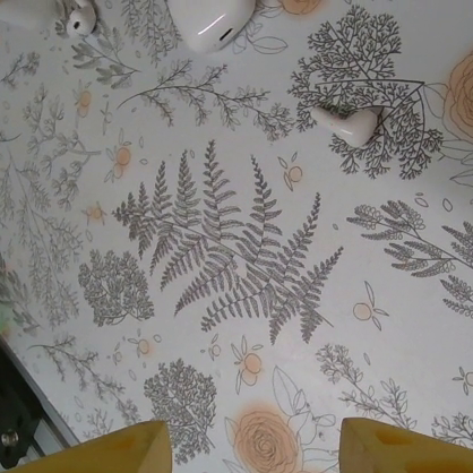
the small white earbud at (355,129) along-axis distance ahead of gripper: 0.13 m
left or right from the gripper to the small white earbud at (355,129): right
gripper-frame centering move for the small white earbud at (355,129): right by 0.05 m, up by 0.05 m
